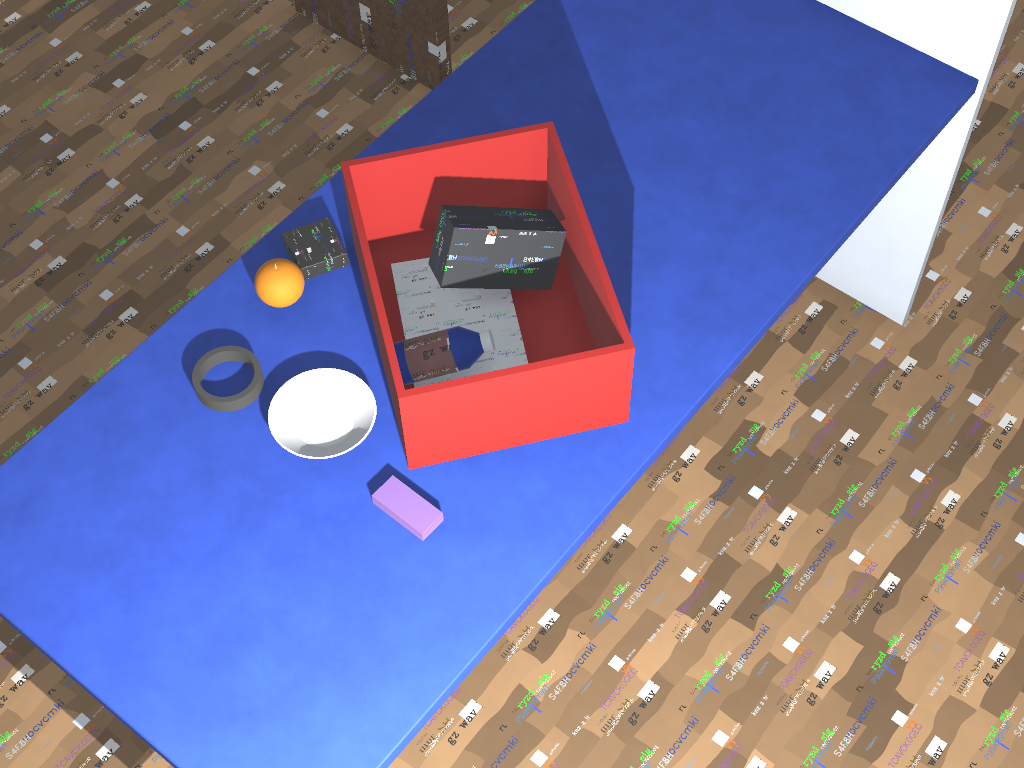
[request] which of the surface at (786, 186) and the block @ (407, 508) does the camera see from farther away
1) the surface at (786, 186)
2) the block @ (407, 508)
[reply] 1
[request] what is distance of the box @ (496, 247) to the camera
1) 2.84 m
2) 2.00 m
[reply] 2
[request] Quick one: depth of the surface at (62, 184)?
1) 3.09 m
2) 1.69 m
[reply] 1
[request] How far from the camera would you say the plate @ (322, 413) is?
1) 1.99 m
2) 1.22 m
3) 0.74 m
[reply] 1
